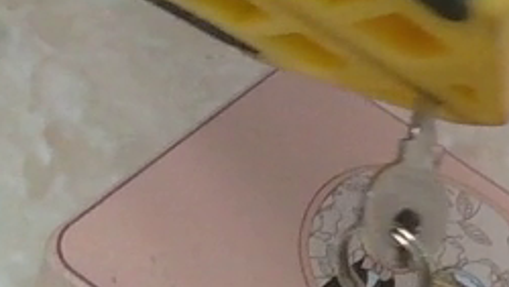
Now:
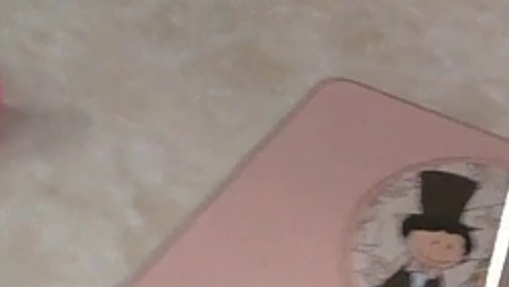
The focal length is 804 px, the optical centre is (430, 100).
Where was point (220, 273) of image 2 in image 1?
[174, 229]
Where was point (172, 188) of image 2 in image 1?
[88, 127]
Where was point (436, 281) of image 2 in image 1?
[389, 284]
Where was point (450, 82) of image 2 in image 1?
hidden
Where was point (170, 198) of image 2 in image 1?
[84, 138]
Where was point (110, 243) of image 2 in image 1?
[14, 170]
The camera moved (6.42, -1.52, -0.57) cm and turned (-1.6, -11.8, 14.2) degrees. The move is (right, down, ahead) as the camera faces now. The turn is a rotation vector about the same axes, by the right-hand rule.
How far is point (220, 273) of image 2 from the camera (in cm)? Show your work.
Match in image 1: (174, 229)
Lens distortion: small
Corrected for the turn = (174, 229) rotated by (1.6, 11.8, -14.2) degrees = (381, 238)
Shift in x = 381 − 220 = 161 px
Pixels from centre = 381 − 430 = -49 px
Depth = (focal length × move right − pixels from centre × move ahead) / shift = (804 × 6.42 − (-49) × (-0.57)) / 161 = (5161.68 − 27.93) / 161 = 5133.75 / 161 = 31.9 cm
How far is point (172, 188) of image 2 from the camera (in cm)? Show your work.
Match in image 1: (88, 127)
Lens distortion: small
Corrected for the turn = (88, 127) rotated by (1.6, 11.8, -14.2) degrees = (282, 162)
Shift in x = 282 − 172 = 110 px
Pixels from centre = 282 − 430 = -148 px
Depth = (focal length × move right − pixels from centre × move ahead) / shift = (804 × 6.42 − (-148) × (-0.57)) / 110 = (5161.68 − 84.36) / 110 = 5077.32 / 110 = 46.2 cm
